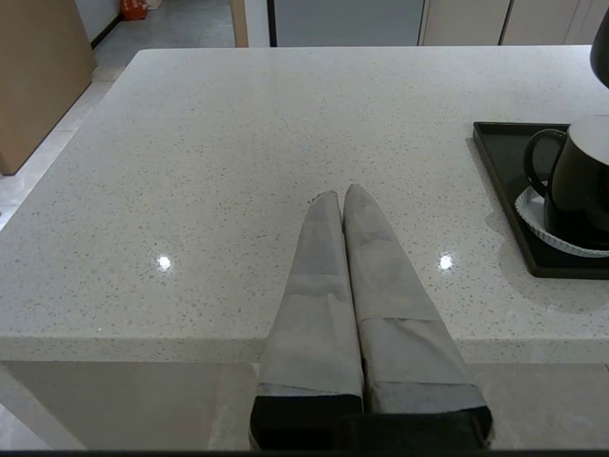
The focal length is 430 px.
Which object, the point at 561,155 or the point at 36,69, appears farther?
the point at 36,69

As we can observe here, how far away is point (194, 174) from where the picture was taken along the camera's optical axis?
1.556 feet

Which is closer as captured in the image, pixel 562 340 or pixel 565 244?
pixel 562 340

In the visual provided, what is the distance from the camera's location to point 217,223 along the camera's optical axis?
0.419 metres

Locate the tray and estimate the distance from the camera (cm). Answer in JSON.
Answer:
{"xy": [501, 178], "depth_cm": 44.8}

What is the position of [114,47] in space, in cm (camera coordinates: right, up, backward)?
(-116.8, 110.7, -260.5)

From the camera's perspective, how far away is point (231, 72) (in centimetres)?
67.0

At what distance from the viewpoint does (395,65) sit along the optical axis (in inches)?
27.26

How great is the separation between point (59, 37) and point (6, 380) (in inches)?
81.04

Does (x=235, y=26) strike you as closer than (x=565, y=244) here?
No

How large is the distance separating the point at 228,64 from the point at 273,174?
1.030 feet

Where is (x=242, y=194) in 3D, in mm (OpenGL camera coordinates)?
(-66, 36, -452)

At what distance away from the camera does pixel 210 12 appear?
9.842ft

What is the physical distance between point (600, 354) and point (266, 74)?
55.7 centimetres

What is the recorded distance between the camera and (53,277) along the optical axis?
369mm

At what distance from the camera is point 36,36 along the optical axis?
5.823ft

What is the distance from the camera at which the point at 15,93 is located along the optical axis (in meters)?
1.623

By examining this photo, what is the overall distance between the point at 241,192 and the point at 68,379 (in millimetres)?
243
